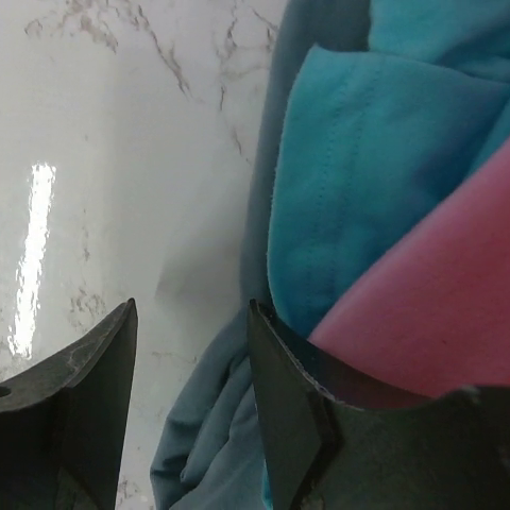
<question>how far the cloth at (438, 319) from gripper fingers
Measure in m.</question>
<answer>0.077</answer>
